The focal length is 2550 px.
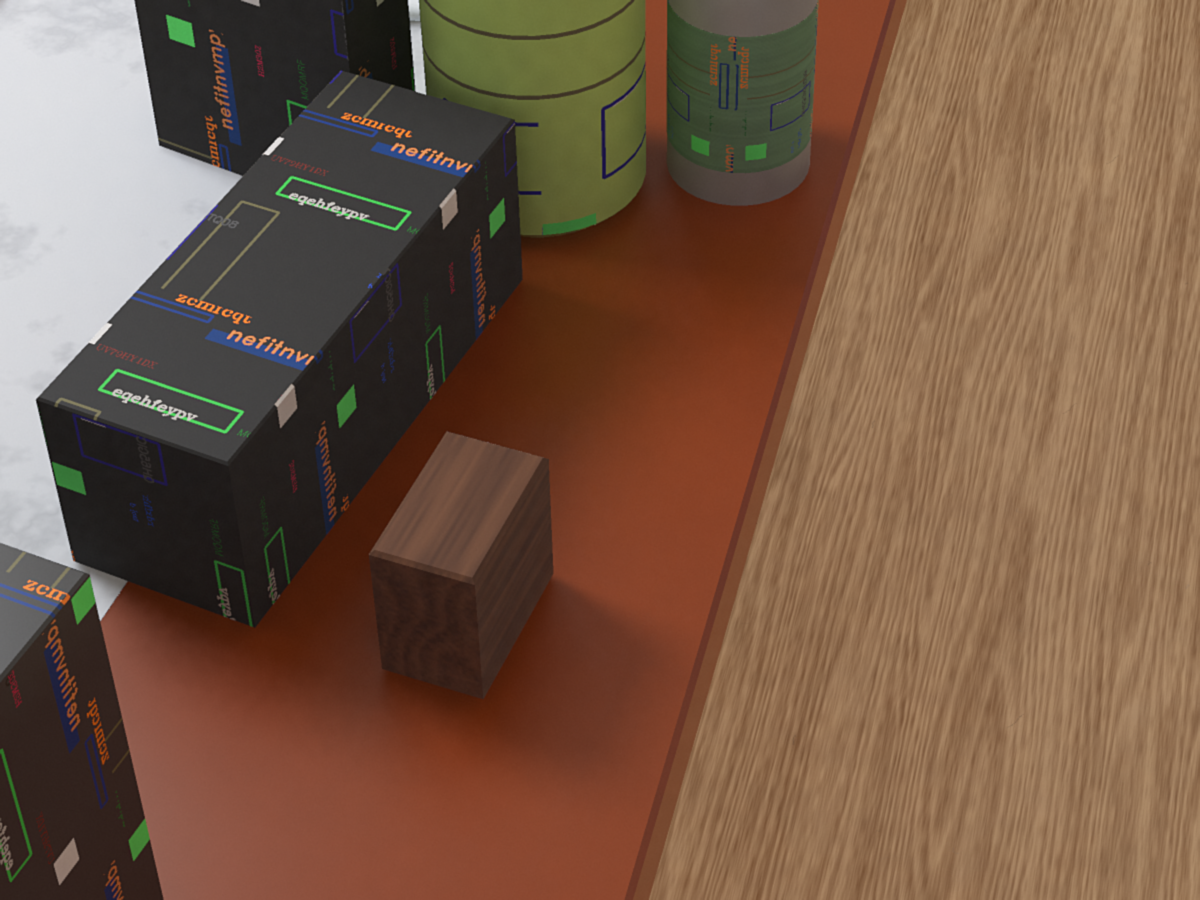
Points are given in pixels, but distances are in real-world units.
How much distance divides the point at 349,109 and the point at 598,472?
0.15 meters

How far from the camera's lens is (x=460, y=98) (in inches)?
34.71

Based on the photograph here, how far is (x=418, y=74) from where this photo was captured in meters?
0.99

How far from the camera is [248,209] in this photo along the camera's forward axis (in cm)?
82.1

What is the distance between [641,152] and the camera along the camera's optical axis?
0.92 meters

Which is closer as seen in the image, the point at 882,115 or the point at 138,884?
the point at 138,884

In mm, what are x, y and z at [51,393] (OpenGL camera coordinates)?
(-164, 17, -759)

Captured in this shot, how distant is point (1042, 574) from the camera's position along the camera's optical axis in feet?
6.22

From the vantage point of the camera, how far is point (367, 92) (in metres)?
0.86

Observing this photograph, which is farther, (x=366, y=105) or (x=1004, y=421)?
(x=1004, y=421)

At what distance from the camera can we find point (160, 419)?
75.1 centimetres

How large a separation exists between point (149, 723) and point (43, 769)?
153 millimetres

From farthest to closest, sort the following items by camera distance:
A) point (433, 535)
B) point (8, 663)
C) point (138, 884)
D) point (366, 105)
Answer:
1. point (366, 105)
2. point (433, 535)
3. point (138, 884)
4. point (8, 663)

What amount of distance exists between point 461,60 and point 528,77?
2.4cm

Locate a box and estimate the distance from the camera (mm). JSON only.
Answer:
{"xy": [285, 346], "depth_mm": 773}

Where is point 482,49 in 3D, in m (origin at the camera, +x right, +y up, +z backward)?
(-0.040, 0.135, -0.861)

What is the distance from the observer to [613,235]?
921 mm

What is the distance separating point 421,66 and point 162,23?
0.12 meters
